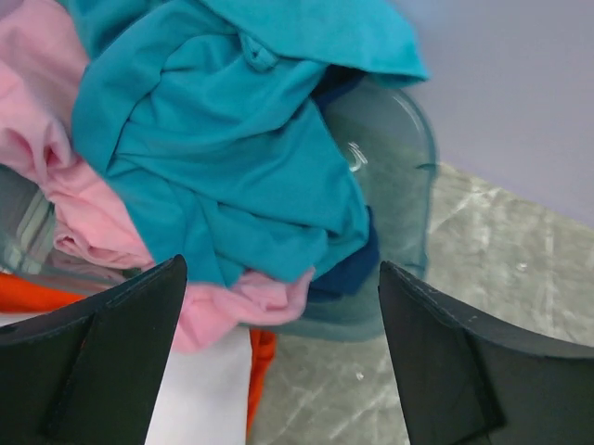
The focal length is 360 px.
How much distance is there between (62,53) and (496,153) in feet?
1.43

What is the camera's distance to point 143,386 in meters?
0.11

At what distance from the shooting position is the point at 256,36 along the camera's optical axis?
9.99 inches

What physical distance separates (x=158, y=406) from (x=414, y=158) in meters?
0.32

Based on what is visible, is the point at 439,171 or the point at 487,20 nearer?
the point at 487,20

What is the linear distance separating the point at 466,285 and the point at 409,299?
0.36 m

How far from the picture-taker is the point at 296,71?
260mm

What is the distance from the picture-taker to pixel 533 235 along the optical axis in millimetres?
467

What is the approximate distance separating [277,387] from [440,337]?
0.30m

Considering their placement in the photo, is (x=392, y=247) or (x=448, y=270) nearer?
(x=392, y=247)

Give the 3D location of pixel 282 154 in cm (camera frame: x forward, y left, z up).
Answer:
(31.4, 1.1, 6.1)

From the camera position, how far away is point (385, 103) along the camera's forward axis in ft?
1.20

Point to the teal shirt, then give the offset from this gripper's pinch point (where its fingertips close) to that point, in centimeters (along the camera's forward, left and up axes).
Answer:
(232, 158), offset (14.6, 4.5, 7.2)

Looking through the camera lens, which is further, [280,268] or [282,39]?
[280,268]

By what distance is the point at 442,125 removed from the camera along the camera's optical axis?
0.40m

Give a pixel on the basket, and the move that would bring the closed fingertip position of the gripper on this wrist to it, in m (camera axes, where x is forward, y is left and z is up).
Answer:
(401,167), offset (0.223, -0.114, 0.077)

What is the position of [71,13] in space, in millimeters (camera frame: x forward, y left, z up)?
(266, 166, 157)

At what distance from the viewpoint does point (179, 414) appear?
277 mm

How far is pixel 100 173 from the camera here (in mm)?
291
